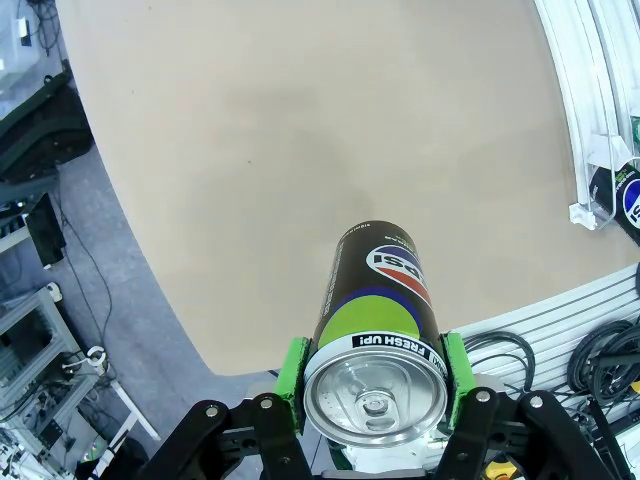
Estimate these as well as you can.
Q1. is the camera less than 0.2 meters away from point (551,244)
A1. Nope.

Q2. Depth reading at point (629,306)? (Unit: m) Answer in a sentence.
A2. Seen from the camera, point (629,306) lies at a depth of 0.529 meters.

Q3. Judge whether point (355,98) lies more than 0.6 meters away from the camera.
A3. Nope.

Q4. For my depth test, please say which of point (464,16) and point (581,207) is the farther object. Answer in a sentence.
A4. Of point (464,16) and point (581,207), the more remote from the camera is point (581,207).

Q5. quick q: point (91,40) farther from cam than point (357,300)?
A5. Yep.

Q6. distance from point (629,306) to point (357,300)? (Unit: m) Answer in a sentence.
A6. Going straight from point (629,306) to point (357,300) covers 0.706 meters.

